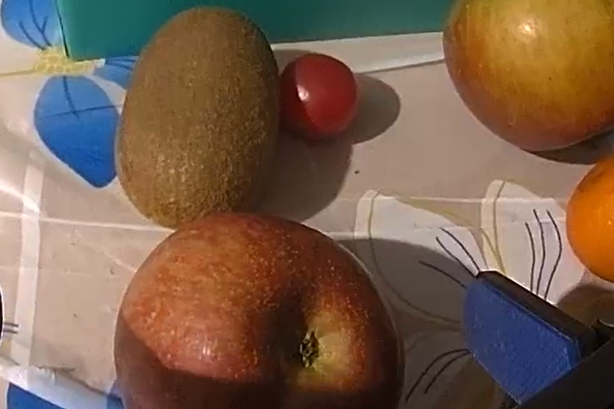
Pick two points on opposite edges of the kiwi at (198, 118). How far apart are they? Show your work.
Physical size ≈ 4.4 cm
Opposite edges: (123, 103), (277, 135)
Size in the image = √((277 − 123)² + (135 − 103)²) = 157 px
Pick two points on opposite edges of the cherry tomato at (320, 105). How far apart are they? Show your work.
Physical size ≈ 2.7 cm
Opposite edges: (320, 53), (320, 141)
Size in the image = 141 − 53 = 88 px
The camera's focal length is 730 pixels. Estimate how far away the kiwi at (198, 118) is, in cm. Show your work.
Depth = focal length × physical size / size in the image = 730 × 4.4 / 157 = 20.5 cm
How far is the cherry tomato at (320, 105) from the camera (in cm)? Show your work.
Depth = focal length × physical size / size in the image = 730 × 2.7 / 88 = 22.4 cm
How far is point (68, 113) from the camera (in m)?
0.237
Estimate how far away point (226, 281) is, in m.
0.141
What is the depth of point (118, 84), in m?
0.245
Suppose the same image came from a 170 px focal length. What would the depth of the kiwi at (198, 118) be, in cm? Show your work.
Depth = focal length × physical size / size in the image = 170 × 4.4 / 157 = 4.8 cm
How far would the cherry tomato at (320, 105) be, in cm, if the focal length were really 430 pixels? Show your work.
Depth = focal length × physical size / size in the image = 430 × 2.7 / 88 = 13.2 cm
